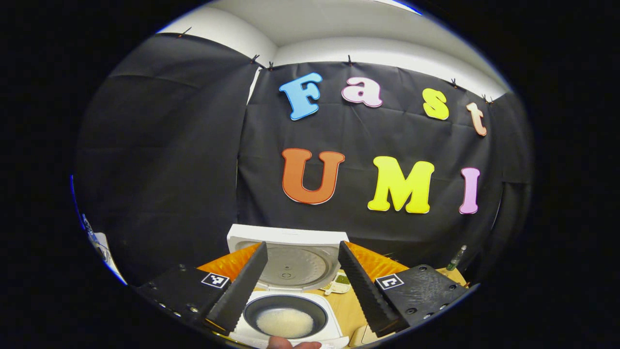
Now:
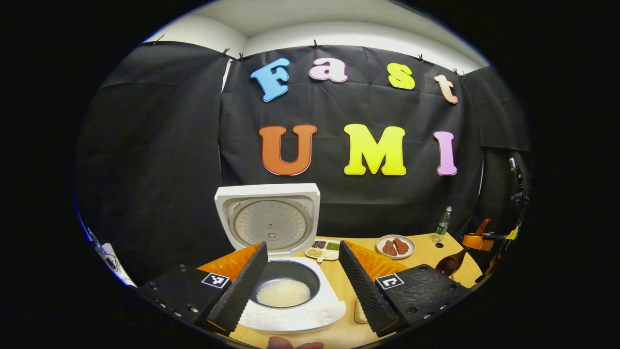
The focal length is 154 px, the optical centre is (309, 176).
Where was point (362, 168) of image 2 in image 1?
[386, 205]
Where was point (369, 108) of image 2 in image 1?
[402, 139]
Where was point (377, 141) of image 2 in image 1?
[405, 177]
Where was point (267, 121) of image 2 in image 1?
[292, 142]
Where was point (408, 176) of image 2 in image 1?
[430, 215]
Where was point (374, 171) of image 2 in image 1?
[397, 208]
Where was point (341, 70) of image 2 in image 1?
[375, 93]
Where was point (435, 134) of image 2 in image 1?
[463, 170]
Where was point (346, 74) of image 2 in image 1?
[381, 98]
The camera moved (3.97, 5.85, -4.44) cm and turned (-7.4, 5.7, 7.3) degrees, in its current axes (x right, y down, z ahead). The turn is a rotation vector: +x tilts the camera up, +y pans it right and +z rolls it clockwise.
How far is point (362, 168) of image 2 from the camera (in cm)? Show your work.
Match in image 1: (386, 205)
Lens distortion: too large to triangulate
Depth by eye ≈ 72.7 cm
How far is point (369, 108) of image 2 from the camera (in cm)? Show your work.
Match in image 1: (402, 139)
Lens distortion: too large to triangulate
Depth by eye ≈ 67.1 cm
